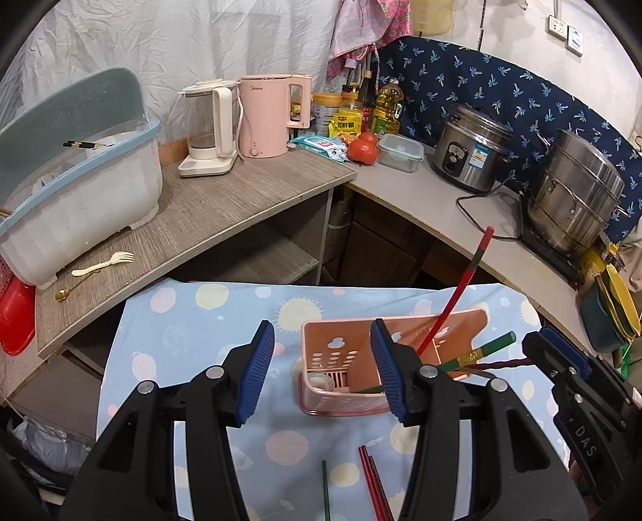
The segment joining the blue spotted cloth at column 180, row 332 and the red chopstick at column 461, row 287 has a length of 34.8 cm.
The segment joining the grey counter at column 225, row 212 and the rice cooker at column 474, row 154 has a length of 70.4 cm.
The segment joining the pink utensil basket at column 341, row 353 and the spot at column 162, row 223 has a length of 39.3 cm.
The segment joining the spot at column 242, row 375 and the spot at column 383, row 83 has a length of 124.5 cm.
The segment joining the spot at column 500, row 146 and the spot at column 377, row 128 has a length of 45.6 cm.
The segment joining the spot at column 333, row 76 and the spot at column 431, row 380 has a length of 110.8 cm.
